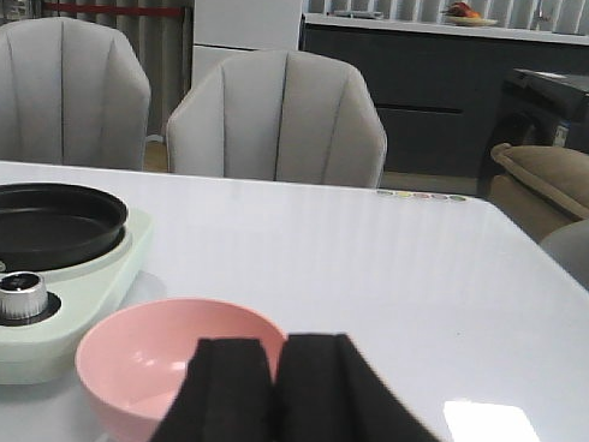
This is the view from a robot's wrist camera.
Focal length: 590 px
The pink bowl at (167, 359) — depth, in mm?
approx. 415 mm
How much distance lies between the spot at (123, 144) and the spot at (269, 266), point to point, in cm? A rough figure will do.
approx. 119 cm
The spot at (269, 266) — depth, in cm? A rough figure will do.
approx. 63 cm
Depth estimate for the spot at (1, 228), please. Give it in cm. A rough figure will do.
approx. 52 cm
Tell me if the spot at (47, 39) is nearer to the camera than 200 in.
yes
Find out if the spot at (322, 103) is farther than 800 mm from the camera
yes
